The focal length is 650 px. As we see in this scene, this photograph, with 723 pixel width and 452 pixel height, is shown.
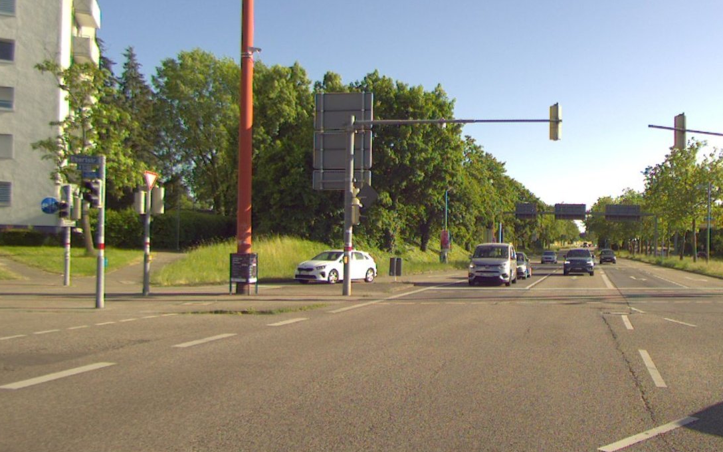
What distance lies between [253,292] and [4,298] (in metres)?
5.86

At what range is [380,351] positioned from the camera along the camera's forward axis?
8.97 m

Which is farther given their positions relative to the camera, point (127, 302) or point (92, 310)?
point (127, 302)

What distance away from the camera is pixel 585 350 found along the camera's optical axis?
8.84 meters

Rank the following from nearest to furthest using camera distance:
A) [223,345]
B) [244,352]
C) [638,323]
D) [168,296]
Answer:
[244,352] → [223,345] → [638,323] → [168,296]

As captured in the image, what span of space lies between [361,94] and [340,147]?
1.87 meters

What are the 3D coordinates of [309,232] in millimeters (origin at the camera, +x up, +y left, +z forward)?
(-419, 3229, 42510)

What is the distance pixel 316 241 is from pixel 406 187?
2011cm

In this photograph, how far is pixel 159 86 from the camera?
77.8 m

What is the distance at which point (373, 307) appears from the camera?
15058mm

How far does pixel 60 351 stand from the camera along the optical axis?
886cm

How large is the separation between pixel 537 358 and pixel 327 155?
49.3ft

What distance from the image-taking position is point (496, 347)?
9.15 metres

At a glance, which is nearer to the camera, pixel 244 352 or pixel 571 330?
pixel 244 352

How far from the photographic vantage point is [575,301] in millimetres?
16560

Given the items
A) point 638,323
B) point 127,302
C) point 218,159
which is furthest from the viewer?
point 218,159

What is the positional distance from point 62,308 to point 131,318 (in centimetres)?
277

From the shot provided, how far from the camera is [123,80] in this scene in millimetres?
68396

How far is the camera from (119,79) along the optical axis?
226 feet

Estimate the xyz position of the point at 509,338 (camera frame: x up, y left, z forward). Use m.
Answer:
(-1.67, -2.29, 9.85)

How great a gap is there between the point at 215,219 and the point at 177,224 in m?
13.5

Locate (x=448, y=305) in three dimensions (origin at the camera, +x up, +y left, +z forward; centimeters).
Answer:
(-185, -212, 1569)
